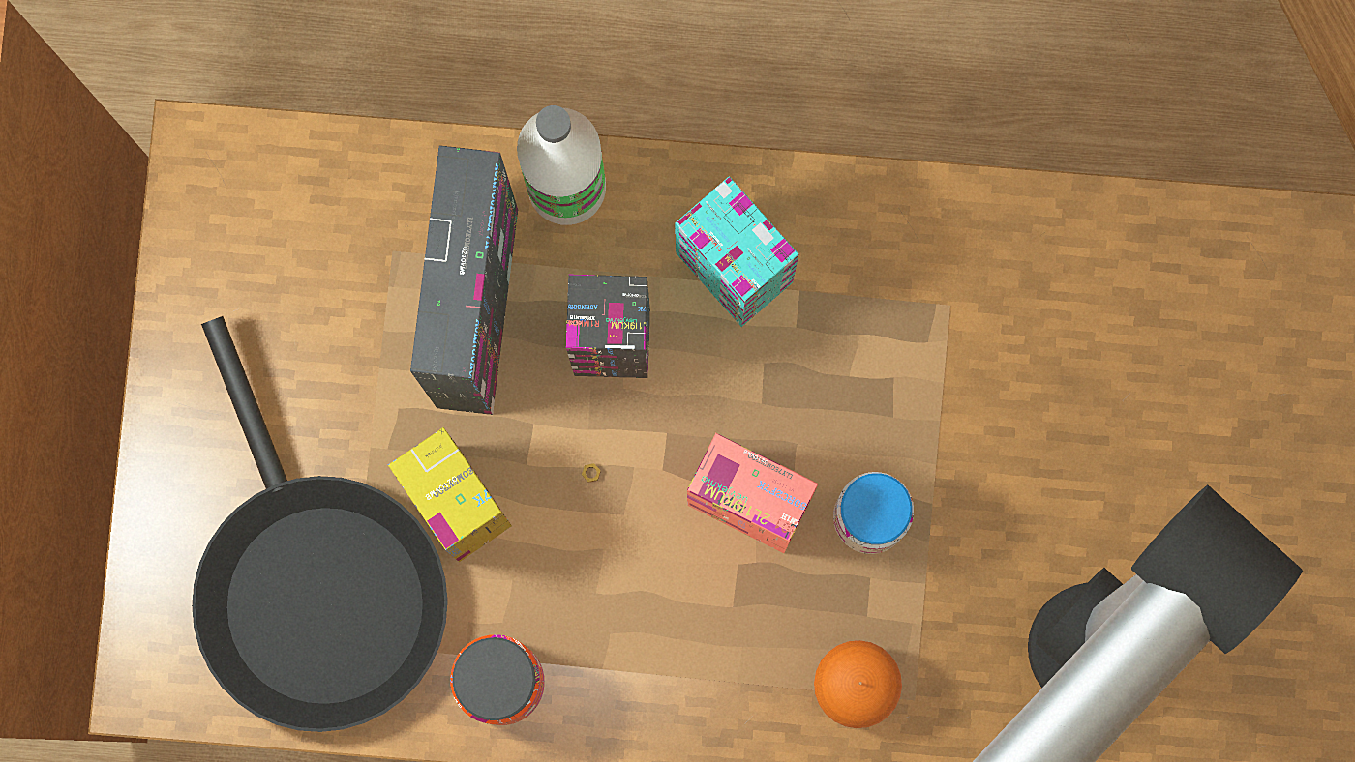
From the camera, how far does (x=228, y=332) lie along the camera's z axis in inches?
113.87

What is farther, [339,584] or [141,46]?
[141,46]

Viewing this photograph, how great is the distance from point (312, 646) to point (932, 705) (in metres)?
0.591

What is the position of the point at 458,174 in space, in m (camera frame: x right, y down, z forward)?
(-0.192, -0.181, 2.685)

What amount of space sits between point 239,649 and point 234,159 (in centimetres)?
47.5

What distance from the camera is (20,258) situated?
109.89 inches

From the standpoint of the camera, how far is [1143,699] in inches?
97.41

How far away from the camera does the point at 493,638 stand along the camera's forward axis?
279.6 centimetres

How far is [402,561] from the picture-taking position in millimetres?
2924

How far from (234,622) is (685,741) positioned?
17.44 inches

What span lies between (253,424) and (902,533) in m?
0.618

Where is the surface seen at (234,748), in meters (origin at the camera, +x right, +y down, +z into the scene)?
(-0.525, 0.437, 3.641)

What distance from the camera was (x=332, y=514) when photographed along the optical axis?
2930 mm

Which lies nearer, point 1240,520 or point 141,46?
point 1240,520

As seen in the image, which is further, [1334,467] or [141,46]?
[141,46]

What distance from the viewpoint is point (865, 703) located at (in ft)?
9.312

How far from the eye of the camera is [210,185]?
297.5cm
